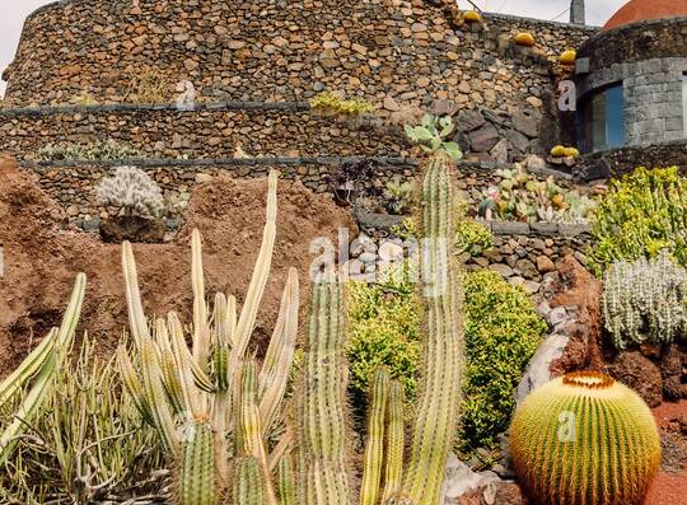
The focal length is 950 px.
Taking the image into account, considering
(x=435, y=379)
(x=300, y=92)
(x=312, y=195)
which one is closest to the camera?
(x=435, y=379)

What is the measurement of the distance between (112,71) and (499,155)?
10.0m

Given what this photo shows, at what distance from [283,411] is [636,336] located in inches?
113

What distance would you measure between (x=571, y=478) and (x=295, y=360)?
2.23 metres

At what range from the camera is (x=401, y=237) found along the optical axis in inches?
484

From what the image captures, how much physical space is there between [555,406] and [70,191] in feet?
44.5

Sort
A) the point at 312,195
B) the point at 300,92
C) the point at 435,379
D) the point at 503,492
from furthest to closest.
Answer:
1. the point at 300,92
2. the point at 312,195
3. the point at 503,492
4. the point at 435,379

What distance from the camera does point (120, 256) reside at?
28.2 ft

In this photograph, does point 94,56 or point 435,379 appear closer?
point 435,379

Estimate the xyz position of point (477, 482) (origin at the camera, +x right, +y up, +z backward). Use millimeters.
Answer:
(786, -1347, -5441)

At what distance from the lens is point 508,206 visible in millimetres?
12569

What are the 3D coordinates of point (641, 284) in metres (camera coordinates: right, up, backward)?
(2.30, -0.25, -7.23)

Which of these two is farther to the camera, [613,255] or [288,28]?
[288,28]

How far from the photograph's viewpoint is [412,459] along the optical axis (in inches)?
105

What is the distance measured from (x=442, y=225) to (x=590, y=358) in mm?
4412

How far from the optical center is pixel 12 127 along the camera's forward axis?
20.3 meters

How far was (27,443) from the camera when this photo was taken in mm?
6317

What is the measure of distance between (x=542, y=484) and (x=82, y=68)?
20662 millimetres

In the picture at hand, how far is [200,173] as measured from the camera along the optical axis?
54.8ft

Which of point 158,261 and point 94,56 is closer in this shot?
point 158,261

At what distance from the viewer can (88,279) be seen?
8065mm

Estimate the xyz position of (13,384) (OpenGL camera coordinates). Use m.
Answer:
(-1.87, -0.75, -5.41)

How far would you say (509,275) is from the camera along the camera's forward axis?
428 inches
